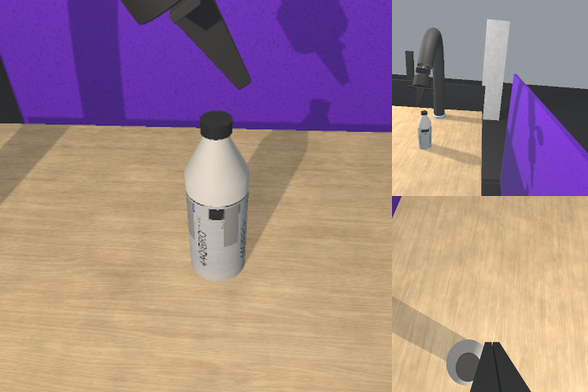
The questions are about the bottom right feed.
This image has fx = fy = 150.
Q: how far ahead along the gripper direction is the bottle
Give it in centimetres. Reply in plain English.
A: Around 2.5 cm to go.
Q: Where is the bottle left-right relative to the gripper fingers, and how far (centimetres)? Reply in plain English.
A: I'd say 3.0 cm left.
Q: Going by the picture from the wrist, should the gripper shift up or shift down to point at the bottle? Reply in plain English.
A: Looks like down.
